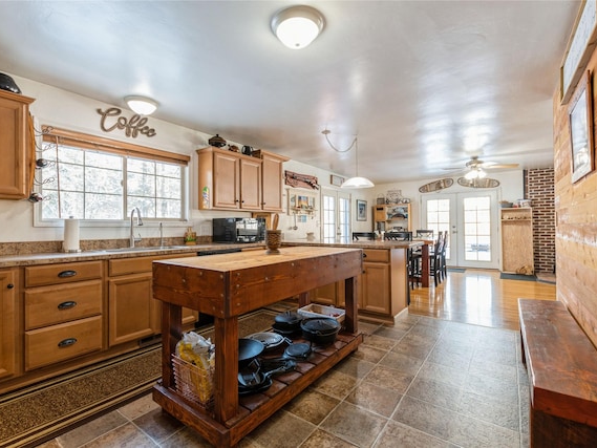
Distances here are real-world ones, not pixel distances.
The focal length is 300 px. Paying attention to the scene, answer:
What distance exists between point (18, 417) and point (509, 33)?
154 inches

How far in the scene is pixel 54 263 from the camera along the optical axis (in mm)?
2182

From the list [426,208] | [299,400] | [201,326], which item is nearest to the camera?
[299,400]

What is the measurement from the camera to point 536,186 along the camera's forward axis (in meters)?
6.63

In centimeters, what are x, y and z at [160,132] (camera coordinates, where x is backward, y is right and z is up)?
(-354, -167, 110)

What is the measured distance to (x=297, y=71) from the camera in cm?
249

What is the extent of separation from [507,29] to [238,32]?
1.78 metres

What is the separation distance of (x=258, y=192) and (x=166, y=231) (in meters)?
1.41

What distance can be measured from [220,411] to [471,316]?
3.24 meters

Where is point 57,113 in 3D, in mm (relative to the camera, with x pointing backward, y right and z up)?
(-2705, -2239, 1022)

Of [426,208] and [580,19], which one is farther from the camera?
[426,208]

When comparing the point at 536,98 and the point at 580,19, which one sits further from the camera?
the point at 536,98

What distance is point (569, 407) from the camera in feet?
3.57

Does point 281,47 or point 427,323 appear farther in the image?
point 427,323

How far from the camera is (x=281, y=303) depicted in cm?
418

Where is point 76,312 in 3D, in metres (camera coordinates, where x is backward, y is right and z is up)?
(-2.29, -1.74, -0.69)

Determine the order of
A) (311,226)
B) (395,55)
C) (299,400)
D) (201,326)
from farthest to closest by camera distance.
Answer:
(311,226) > (201,326) > (395,55) > (299,400)

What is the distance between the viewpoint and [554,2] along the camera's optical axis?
174 cm

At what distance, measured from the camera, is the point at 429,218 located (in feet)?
26.2

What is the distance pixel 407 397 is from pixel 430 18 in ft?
7.88

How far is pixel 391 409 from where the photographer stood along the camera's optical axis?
1.79 metres

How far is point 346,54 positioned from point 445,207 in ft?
21.5

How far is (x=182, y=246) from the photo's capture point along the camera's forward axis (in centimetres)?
356
